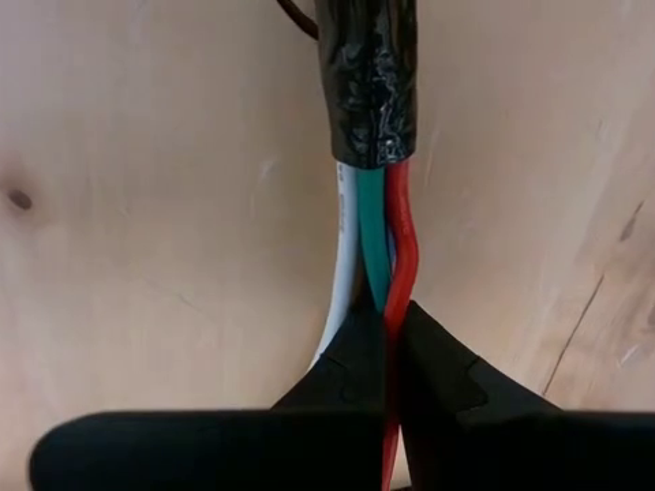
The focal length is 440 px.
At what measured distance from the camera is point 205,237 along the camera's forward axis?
93 millimetres

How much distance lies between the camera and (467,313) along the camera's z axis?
116 mm

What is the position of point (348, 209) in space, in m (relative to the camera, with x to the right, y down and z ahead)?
(0.004, -0.007, 0.090)

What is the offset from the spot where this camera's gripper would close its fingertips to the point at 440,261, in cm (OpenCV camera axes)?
(1.2, -1.6, -0.2)

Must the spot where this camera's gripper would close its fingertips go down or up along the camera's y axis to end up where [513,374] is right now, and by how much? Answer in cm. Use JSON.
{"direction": "down", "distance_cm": 1.9}

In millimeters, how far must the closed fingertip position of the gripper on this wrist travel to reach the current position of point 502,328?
35

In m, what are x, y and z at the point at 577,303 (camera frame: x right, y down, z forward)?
(0.071, 0.016, 0.121)

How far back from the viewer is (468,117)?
9.2 centimetres

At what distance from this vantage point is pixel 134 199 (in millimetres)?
88

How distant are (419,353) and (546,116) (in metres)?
0.060

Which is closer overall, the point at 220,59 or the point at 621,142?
the point at 220,59

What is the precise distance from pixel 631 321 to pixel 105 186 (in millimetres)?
145

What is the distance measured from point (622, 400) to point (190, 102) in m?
0.163

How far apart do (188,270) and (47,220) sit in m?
0.028

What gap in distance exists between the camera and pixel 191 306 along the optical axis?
100 millimetres

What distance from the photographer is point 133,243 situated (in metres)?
0.091

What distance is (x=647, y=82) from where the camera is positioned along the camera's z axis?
9.5cm

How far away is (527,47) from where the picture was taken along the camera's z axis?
0.087 metres

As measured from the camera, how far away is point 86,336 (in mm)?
99

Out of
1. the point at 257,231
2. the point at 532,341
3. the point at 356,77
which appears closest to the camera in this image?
the point at 356,77

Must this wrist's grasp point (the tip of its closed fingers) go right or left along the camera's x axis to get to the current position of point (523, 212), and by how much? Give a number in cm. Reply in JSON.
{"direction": "right", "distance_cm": 3.2}

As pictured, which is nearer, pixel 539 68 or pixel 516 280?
pixel 539 68

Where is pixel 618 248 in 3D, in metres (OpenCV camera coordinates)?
(0.079, 0.001, 0.115)

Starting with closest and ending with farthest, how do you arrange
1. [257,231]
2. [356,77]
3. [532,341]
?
[356,77] < [257,231] < [532,341]

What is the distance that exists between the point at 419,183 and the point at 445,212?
10 millimetres

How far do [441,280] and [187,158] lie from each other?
6.5 centimetres

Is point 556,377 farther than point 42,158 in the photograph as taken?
Yes
